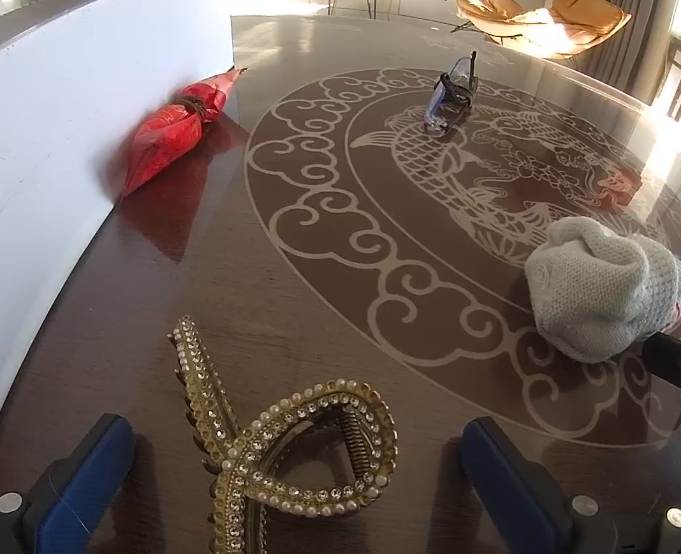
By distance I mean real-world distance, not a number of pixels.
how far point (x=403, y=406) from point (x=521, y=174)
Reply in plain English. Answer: That's roughly 17 centimetres.
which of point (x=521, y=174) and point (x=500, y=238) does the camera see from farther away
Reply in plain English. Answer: Point (x=521, y=174) lies farther out.
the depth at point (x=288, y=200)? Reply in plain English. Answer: 18 centimetres or so.
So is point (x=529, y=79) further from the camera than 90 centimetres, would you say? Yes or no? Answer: no
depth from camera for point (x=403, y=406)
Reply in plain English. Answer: I'd estimate 12 centimetres.
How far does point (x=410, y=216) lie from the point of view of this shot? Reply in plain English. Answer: About 18 centimetres.
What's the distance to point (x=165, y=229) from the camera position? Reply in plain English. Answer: It's roughly 16 centimetres from the lens.
